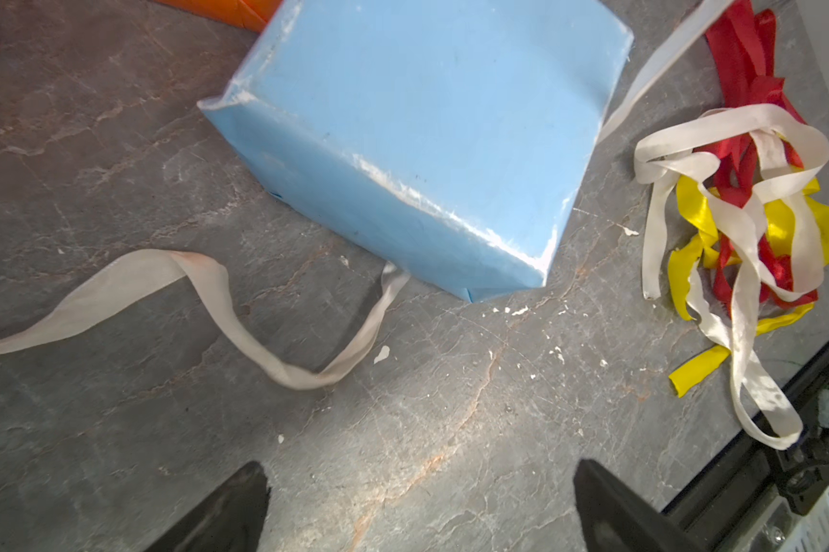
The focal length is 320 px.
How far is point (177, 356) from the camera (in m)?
0.153
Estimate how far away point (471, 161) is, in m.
0.118
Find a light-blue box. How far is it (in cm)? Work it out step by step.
Pixel: (414, 118)
Edges: (252, 49), (585, 169)
Size in pixels = sqrt((585 - 252)**2 + (169 - 49)**2) = 354 px
True size ~ 12.4 cm
Depth = focal length * true size / size in pixels = 320 * 12.4 / 354 = 11.2 cm
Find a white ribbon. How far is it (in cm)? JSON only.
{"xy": [141, 272], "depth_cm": 15.1}
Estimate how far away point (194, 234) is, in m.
0.160
